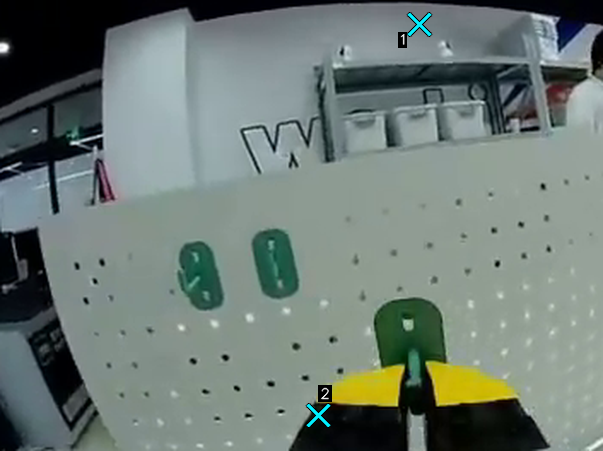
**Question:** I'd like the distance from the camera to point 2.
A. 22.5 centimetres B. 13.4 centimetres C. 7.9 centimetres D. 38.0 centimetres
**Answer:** C

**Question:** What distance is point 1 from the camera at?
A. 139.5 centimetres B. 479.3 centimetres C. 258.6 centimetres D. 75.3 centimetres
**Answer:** C

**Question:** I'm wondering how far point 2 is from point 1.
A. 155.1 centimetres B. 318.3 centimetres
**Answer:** B

